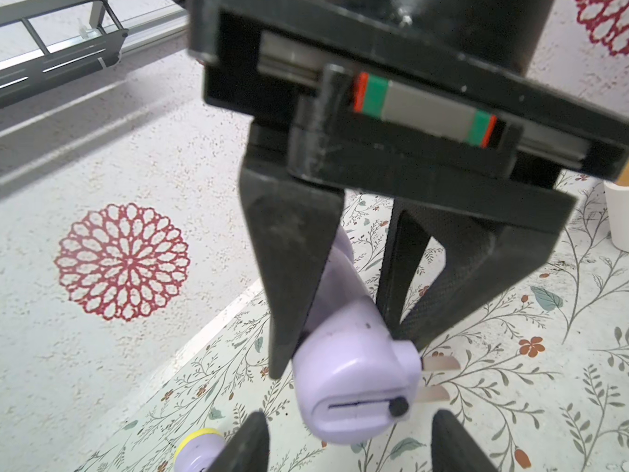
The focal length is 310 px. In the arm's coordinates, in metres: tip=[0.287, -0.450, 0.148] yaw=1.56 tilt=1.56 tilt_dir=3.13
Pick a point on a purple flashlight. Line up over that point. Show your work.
Purple flashlight: pixel (351, 382)
Going straight down, the gripper lands at: (356, 425)
Gap right in the picture ~ 0.007 m
Gap up in the picture ~ 0.000 m
Picture right, in the arm's axes = (cos(yaw), sin(yaw)) = (cos(1.56), sin(1.56)) = (0.011, 1.000)
Picture up, in the arm's axes = (-sin(yaw), cos(yaw)) = (-1.000, 0.011)
Move = gap right * picture right + gap up * picture up = 0.007 * (0.011, 1.000) + 0.000 * (-1.000, 0.011) = (0.000, 0.007) m
New position = tip + move = (0.287, -0.450) + (0.000, 0.007) = (0.287, -0.443) m
Length of the move = sqrt(0.000**2 + 0.007**2) = 0.007 m
Lined up before the move (within 0.02 m)? 0.007 < 0.02, so yes
